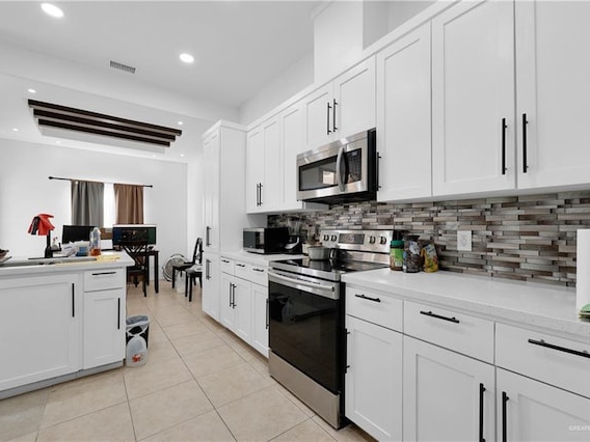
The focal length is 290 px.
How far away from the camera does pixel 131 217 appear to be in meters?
6.25

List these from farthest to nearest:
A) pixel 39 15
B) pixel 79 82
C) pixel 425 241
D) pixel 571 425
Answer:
pixel 79 82, pixel 39 15, pixel 425 241, pixel 571 425

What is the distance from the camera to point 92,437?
5.32 ft

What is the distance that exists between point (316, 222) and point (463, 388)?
195 cm

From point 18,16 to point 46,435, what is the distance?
3319mm

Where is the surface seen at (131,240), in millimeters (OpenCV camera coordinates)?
(-3107, 365, 5434)

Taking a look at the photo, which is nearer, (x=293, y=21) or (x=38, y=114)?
(x=293, y=21)

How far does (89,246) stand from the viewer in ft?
8.90

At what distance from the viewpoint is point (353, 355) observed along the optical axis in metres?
1.61

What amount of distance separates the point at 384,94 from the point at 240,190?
2042mm

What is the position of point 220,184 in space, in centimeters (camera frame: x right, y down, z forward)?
(-85, -42, 326)

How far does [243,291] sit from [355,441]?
1554 mm

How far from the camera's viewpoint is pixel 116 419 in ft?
5.80

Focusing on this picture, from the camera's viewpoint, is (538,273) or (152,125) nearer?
(538,273)

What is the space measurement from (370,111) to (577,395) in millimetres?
1686

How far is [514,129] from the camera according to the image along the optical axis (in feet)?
4.14

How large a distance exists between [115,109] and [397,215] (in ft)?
12.5

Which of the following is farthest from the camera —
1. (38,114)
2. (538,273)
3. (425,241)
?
(38,114)

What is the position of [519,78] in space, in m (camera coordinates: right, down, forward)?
(0.98, -0.62, 1.24)

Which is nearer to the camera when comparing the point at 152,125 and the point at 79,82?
the point at 79,82

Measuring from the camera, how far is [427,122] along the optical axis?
5.24 feet

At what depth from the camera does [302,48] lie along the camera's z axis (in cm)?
305

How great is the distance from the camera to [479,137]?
1.39 meters
